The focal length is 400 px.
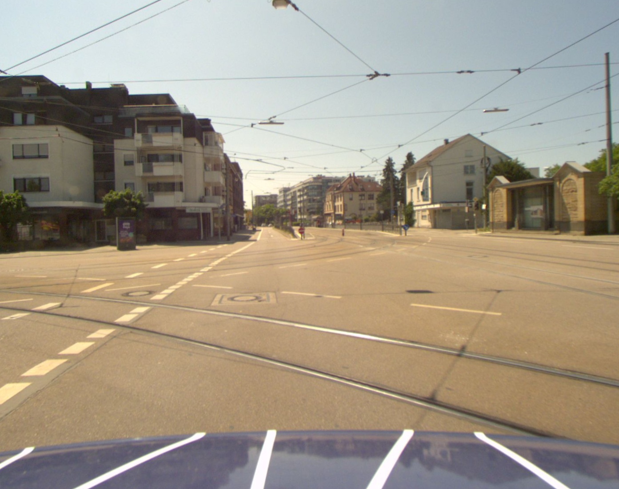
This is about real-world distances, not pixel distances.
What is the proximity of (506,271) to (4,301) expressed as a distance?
46.5ft

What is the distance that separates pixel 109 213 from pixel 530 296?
3181 centimetres

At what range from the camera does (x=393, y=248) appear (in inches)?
983

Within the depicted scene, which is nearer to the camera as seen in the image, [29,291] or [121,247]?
[29,291]

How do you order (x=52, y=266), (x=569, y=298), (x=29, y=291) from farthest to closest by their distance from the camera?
(x=52, y=266)
(x=29, y=291)
(x=569, y=298)

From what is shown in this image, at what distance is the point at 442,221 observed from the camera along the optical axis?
5421cm

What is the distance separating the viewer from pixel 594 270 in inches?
544

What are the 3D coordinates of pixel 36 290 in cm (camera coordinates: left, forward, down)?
(760, 1057, 128)

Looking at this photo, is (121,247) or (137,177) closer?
(121,247)

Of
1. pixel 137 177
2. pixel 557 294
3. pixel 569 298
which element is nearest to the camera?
pixel 569 298

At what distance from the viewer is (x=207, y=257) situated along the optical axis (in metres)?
20.5

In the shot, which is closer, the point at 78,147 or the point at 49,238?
the point at 49,238

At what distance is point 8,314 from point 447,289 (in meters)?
9.72

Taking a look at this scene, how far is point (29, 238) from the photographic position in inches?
1260

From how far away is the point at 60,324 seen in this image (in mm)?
6858

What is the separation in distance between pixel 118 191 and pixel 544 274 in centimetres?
3619

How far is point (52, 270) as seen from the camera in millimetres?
15781

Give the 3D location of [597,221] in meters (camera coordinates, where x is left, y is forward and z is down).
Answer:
(-19.89, 30.37, -1.67)

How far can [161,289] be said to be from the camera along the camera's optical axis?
34.1 ft

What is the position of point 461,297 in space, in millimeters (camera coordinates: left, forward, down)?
(-3175, 9041, 1110)

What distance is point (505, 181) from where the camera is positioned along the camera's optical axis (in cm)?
3978

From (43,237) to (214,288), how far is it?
1241 inches

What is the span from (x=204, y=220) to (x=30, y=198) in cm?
1550
